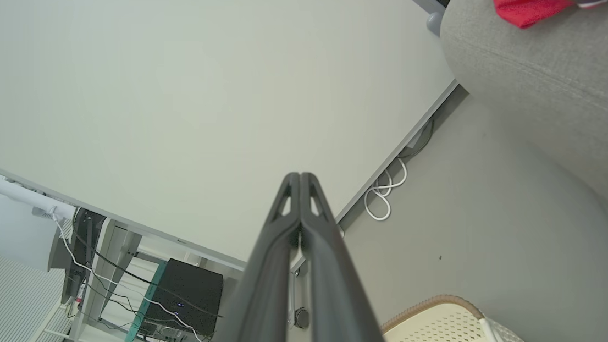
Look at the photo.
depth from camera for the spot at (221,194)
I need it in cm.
Approximately 85.2cm.
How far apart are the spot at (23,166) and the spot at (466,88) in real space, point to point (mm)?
Around 1136mm.
